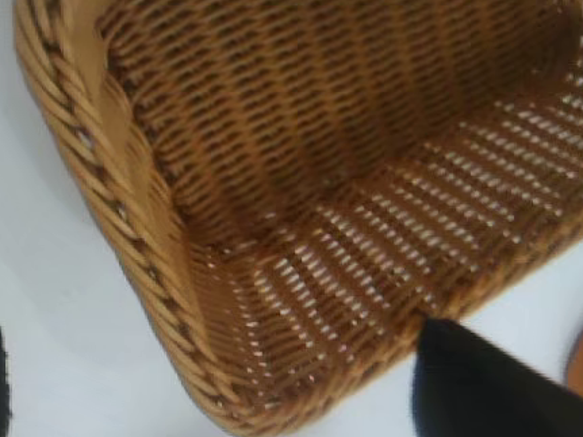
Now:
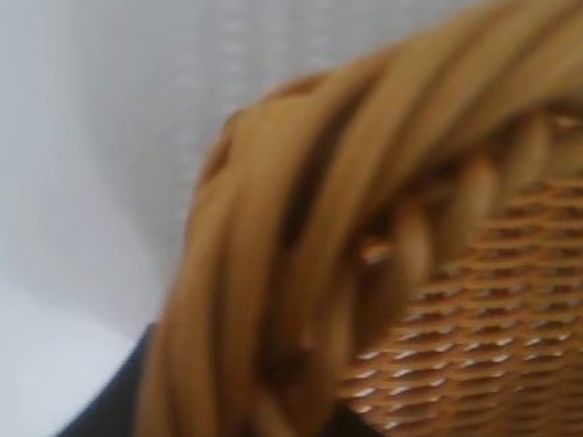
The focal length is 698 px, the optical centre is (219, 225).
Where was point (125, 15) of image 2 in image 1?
out of view
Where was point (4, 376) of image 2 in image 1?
[27, 182]
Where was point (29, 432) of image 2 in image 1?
[53, 226]
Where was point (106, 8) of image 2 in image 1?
out of view
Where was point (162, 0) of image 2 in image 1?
out of view
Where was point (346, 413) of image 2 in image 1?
on the gripper
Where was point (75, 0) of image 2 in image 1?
out of view
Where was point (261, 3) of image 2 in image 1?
out of view
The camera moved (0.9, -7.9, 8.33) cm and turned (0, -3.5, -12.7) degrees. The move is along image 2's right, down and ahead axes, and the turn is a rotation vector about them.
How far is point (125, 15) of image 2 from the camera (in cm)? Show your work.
Same point in image 1: out of view, so can't triangulate
Depth ≈ 17.8 cm
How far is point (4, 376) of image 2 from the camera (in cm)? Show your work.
Same point in image 1: (27, 182)
Lens distortion: small
Corrected for the turn = (27, 182) rotated by (0, 3.5, 12.7) degrees = (86, 147)
Disparity in y = 147 − 376 = -229 px
Pixels from centre = 147 − 225 = -78 px
Depth = (focal length × move down − pixels from centre × move ahead) ÷ disparity = (698 × (-7.9) − (-78) × 8.33) ÷ (-229) = (-5514.2 − (-649.74)) ÷ (-229) = -4864.46 ÷ (-229) = 21.2 cm
